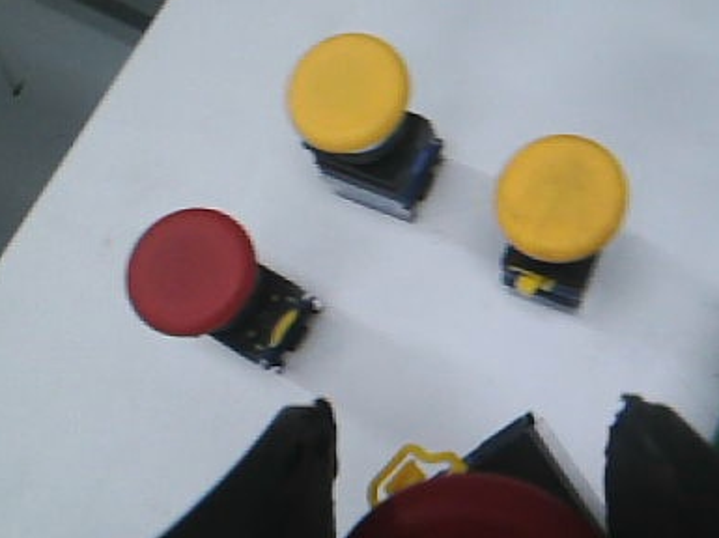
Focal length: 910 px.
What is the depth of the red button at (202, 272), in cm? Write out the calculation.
Actual size ≈ 3.8 cm
Edge pixels: (127, 272), (256, 272)
Size in pixels = 256 - 127 = 129 px
Distance = focal length * actual size / size in pixels = 910 * 3.8 / 129 = 26.8 cm
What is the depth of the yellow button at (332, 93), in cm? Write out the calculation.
Actual size ≈ 3.6 cm
Edge pixels: (288, 93), (408, 93)
Size in pixels = 408 - 288 = 120 px
Distance = focal length * actual size / size in pixels = 910 * 3.6 / 120 = 27.3 cm
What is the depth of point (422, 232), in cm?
34.0
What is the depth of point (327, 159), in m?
0.309
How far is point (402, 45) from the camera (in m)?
0.362
